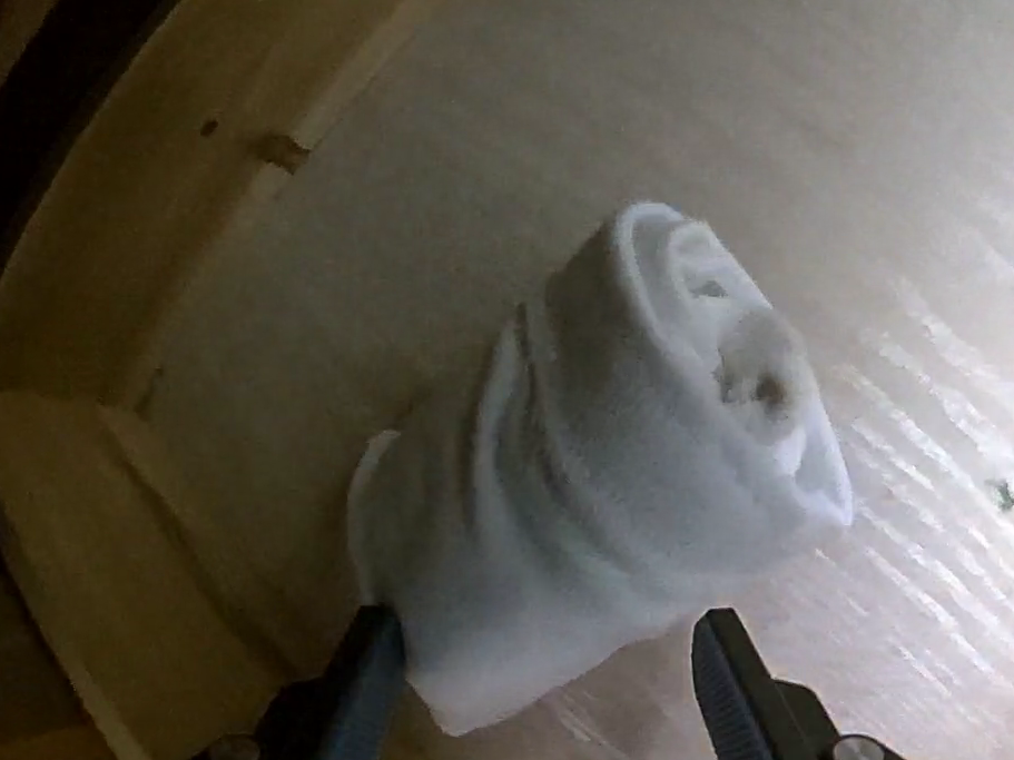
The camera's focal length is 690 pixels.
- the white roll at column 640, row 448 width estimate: 2.0 inches
